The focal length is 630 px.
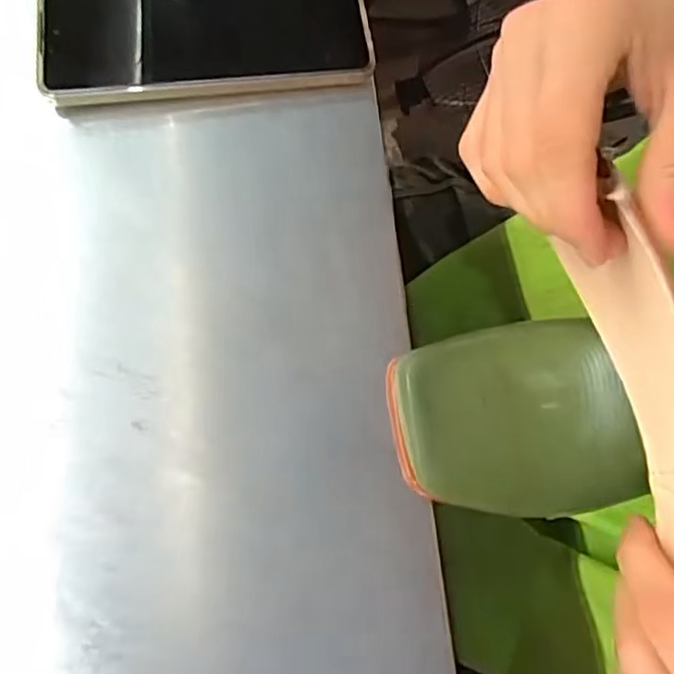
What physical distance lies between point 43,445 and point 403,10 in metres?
1.16

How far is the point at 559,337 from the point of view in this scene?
274 millimetres

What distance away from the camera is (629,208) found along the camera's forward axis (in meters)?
0.20

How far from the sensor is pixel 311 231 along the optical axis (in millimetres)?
297

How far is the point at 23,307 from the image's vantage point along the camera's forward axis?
28.4 centimetres

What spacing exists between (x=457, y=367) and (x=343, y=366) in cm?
5.0

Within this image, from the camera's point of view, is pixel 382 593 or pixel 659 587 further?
pixel 382 593

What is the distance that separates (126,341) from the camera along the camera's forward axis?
28.0 cm

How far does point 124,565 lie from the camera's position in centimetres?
26.2

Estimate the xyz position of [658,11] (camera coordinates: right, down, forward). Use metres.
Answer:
(0.103, -0.104, 0.186)

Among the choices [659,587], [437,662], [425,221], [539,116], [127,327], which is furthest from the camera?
[425,221]

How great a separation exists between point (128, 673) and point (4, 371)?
0.423 ft

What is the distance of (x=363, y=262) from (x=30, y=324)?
0.15 m

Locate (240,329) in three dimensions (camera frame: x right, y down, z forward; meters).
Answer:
(-0.042, -0.006, 0.282)

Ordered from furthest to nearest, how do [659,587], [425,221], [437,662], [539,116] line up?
[425,221], [437,662], [659,587], [539,116]

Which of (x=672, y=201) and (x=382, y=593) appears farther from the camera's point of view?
(x=382, y=593)

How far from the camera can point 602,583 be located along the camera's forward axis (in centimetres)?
38.5

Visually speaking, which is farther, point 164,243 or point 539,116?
point 164,243

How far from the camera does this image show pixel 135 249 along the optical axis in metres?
0.29

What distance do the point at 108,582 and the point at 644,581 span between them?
19.4cm

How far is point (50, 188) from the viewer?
294 mm

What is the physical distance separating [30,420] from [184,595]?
9.5cm

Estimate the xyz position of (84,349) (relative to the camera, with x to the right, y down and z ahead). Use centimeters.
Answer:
(-10.8, 0.3, 27.9)
